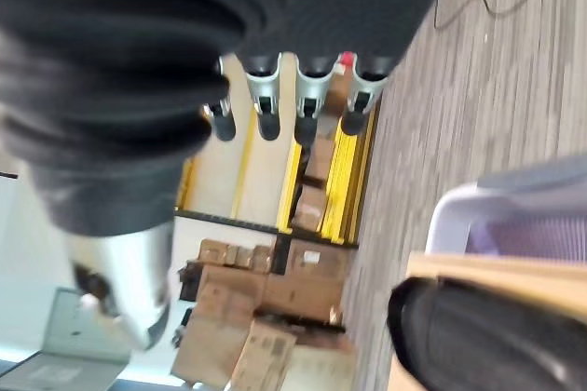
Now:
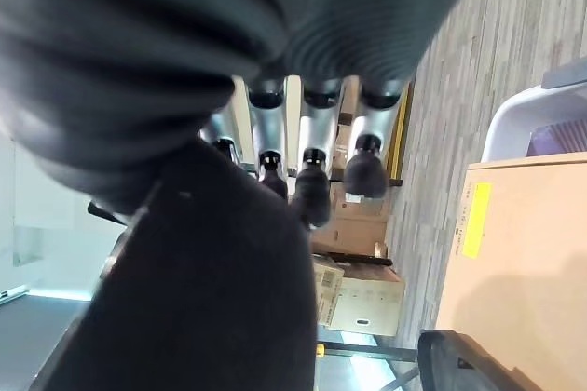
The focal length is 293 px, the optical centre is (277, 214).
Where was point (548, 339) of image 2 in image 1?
out of view
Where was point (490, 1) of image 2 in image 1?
[435, 96]
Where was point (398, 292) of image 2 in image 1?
[350, 365]
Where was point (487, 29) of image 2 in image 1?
[433, 119]
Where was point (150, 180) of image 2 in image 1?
moved
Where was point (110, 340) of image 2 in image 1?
on the gripper
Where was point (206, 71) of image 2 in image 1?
on the gripper
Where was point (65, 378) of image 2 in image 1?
on the gripper
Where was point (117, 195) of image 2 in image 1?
on the gripper
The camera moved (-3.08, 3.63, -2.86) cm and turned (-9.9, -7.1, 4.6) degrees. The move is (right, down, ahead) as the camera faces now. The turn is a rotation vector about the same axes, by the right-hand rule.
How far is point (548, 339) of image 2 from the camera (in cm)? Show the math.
Match in image 1: out of view, so can't triangulate
Estimated depth ≈ 27.4 cm
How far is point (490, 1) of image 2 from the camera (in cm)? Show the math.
Match in image 1: (435, 96)
Lens distortion: small
With the camera's turn undone = (435, 96) rotated by (9.9, 7.1, -4.6) degrees = (491, 2)
Shift in x = 491 - 490 = 1 px, too small to triangulate
Estimated depth ≈ 120.1 cm
